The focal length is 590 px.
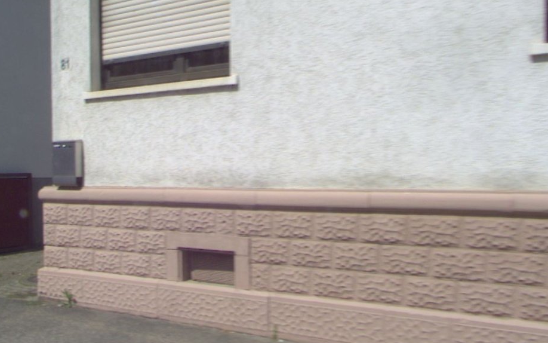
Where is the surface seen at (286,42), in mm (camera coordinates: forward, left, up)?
(5137, -98, 1076)

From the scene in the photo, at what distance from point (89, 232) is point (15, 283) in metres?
2.20

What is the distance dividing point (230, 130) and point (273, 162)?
531 millimetres

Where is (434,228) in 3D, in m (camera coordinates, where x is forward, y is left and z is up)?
(4.55, -1.18, -0.41)

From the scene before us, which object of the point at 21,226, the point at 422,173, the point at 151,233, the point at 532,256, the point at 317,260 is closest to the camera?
the point at 532,256

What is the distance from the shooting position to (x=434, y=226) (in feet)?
14.9

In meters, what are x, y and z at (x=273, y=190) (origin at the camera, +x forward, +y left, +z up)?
(5.16, 0.02, -0.16)

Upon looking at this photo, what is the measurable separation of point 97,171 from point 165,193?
1.00 m

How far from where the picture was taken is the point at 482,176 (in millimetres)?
4471

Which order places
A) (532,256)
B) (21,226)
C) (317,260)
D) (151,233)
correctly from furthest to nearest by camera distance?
(21,226) → (151,233) → (317,260) → (532,256)

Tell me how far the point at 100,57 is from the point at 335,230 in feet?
10.5

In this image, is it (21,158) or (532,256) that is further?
(21,158)

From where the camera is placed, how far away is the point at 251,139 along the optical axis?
17.4 feet

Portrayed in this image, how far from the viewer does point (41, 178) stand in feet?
35.2

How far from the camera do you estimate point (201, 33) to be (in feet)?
18.7

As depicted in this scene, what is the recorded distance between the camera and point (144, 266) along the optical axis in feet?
18.8

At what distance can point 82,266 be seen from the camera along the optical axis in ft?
20.1

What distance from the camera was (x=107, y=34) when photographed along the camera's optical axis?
20.3ft

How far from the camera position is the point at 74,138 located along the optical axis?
6.25 meters

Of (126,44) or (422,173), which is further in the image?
(126,44)

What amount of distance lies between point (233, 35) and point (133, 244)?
2.21 meters

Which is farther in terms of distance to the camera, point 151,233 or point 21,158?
point 21,158

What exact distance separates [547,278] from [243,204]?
2373 millimetres
